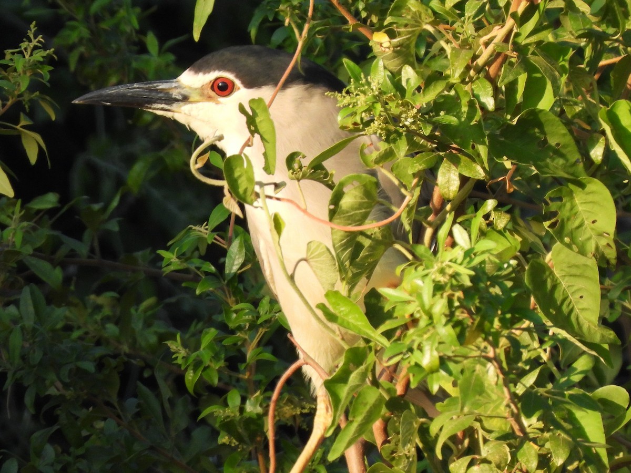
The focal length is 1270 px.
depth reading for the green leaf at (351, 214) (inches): 31
